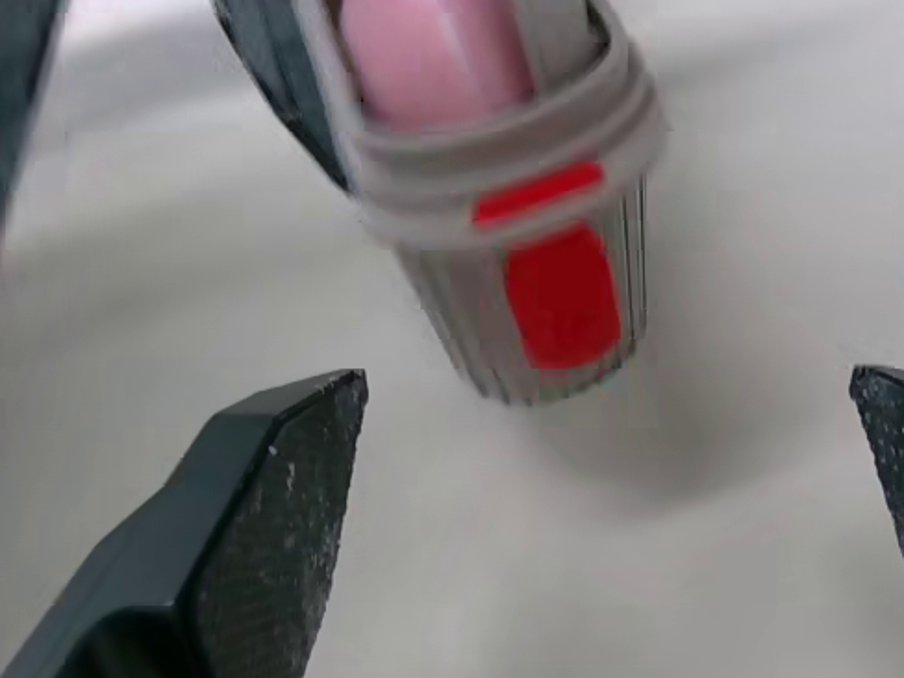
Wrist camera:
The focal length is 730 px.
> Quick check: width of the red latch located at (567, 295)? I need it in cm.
around 1.7 cm
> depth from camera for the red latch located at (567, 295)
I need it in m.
around 0.116 m
